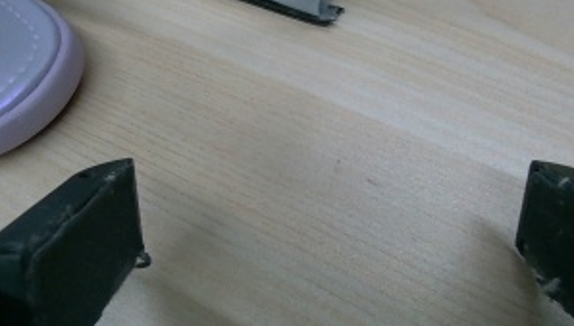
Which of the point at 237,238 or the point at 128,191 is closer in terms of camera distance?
the point at 128,191

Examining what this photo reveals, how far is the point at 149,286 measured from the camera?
0.339ft

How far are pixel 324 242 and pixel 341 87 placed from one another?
4.7 cm

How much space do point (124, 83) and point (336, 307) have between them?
92 millimetres

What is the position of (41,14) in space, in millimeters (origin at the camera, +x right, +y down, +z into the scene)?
(-74, -45, 125)

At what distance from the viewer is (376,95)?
12.4 cm

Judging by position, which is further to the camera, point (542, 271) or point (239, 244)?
point (239, 244)

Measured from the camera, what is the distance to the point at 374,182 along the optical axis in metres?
0.11

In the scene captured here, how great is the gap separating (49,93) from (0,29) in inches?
1.07

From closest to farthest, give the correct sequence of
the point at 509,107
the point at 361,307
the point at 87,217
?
the point at 87,217 → the point at 361,307 → the point at 509,107

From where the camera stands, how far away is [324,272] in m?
0.10

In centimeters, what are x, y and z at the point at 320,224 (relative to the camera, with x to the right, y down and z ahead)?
(0.9, 1.6, 10.7)

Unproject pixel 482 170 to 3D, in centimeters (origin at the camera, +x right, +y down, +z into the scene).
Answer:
(5.2, 0.2, 11.1)

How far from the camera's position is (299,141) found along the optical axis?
0.12m

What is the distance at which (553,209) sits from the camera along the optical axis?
74mm

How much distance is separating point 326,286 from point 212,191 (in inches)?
1.52

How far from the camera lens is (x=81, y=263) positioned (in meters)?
0.07

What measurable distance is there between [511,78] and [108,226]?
0.380ft

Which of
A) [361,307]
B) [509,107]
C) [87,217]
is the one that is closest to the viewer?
[87,217]

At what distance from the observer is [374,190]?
0.362 feet

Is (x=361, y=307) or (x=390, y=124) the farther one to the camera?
(x=390, y=124)

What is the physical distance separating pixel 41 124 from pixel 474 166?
0.12 m

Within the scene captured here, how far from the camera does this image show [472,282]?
99 millimetres
